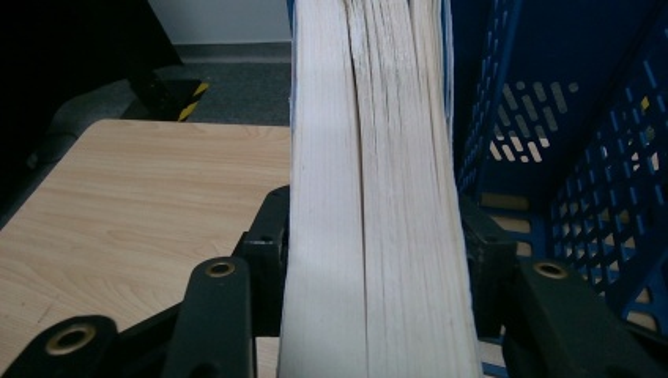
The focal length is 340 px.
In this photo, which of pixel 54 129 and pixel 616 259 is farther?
pixel 54 129

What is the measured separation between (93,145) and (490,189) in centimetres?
54.2

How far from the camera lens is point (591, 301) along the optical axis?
0.059 meters

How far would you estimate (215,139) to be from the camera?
1.524 ft

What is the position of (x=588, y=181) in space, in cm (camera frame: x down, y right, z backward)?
(-0.5, 17.6, -23.4)

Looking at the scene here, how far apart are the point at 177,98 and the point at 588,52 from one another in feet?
5.375

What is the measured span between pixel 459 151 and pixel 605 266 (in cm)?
13.5

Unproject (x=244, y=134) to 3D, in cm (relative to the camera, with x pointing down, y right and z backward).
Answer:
(-7.3, -11.8, -45.9)

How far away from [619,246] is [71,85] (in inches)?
72.87

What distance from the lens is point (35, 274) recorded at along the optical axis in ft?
1.270

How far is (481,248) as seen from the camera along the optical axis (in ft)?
0.240

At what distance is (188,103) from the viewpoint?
1.526 meters

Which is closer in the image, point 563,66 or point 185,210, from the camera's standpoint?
point 563,66

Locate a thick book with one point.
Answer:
(378, 196)

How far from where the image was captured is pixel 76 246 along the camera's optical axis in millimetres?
401

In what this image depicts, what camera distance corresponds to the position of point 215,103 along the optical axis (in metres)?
1.493

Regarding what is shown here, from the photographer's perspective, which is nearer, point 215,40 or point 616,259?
point 616,259

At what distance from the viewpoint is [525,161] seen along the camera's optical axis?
0.969ft
